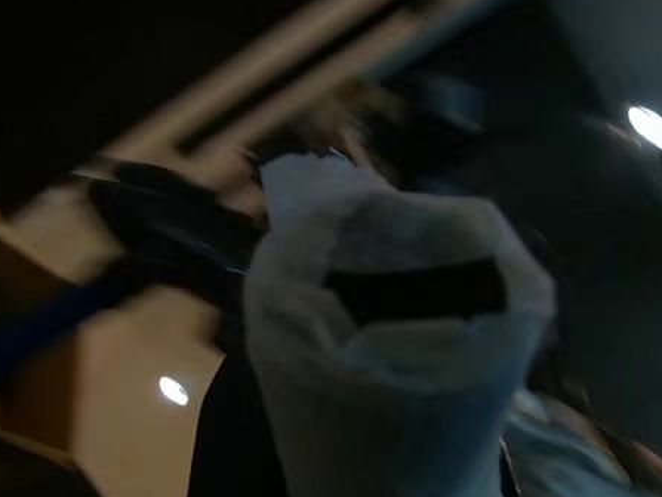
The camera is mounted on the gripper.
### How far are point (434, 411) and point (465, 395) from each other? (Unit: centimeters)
about 0.6 cm

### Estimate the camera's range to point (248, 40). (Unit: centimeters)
about 92.6 cm

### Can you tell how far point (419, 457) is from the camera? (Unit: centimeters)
about 10.5 cm

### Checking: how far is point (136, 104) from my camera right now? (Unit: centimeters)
about 95.6 cm

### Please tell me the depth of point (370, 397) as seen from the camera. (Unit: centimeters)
about 11.1 cm

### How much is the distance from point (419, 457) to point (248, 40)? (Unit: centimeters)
about 90.9 cm

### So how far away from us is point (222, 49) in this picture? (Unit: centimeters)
about 92.7 cm

